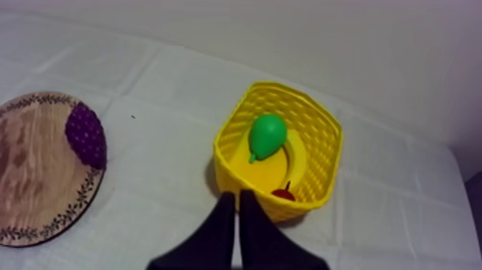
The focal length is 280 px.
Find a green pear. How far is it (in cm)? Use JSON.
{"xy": [265, 137], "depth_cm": 46.7}
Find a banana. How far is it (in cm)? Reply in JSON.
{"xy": [294, 157], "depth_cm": 48.1}
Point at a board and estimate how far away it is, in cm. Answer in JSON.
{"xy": [31, 176], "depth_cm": 34.5}
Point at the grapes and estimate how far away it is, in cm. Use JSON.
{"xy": [86, 133], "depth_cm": 36.4}
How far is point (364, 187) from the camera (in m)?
0.517
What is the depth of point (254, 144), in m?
0.474
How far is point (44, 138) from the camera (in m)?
0.388
